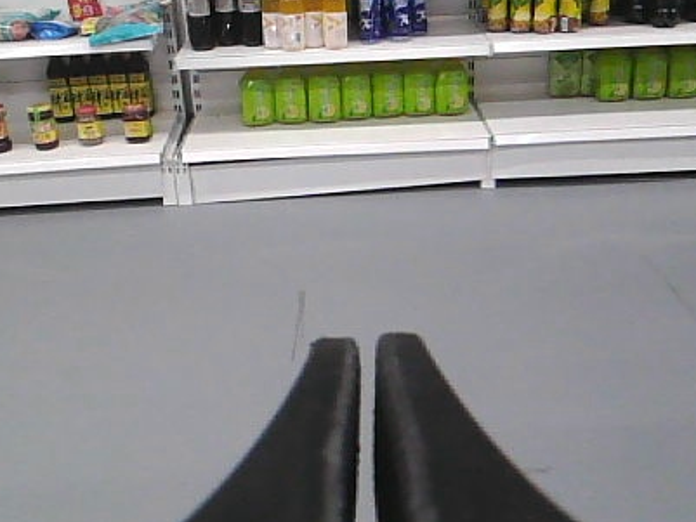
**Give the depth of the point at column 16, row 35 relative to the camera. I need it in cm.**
Around 233.2 cm.

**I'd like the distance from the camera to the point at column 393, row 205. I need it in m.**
Around 2.392 m.

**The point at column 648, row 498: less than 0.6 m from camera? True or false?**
False.

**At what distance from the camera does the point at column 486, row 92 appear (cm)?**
Around 264.5 cm.

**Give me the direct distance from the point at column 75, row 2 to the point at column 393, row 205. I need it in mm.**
Around 1110 mm.

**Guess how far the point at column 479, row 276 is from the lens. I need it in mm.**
Around 2030 mm.

